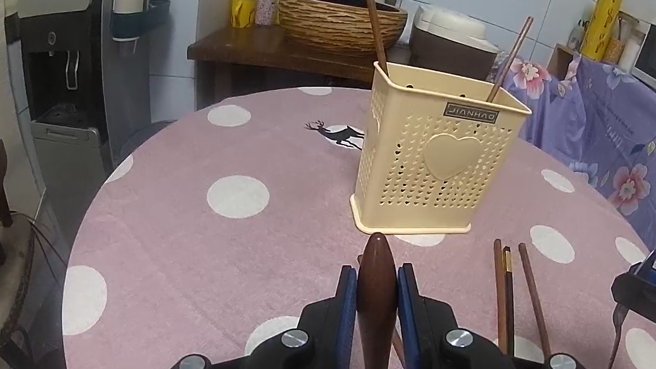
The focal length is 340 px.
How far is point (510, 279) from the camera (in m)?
0.32
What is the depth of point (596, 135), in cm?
94.3
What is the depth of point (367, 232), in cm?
33.6
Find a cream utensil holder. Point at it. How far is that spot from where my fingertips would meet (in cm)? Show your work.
Where the fingertips would meet: pixel (377, 276), depth ≈ 13.1 cm
Cream utensil holder: pixel (436, 143), depth ≈ 28.5 cm
Ahead = object depth − fingertip depth = 28.5 − 13.1 = 15.4 cm
Right of the fingertips ≈ 5.1 cm
Down from the fingertips ≈ -7.3 cm
Distance = √(ahead² + right² + down²) = √(15.4² + 5.1² + (-7.3)²) = 17.8 cm
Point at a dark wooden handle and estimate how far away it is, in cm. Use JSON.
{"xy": [378, 282], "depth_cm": 11.6}
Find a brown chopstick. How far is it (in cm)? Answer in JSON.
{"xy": [521, 247], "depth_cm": 36.4}
